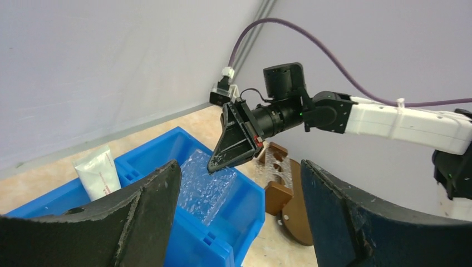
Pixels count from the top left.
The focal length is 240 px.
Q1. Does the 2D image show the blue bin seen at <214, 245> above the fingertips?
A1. No.

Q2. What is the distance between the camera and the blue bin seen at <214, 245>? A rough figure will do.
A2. It's about 31 centimetres away.

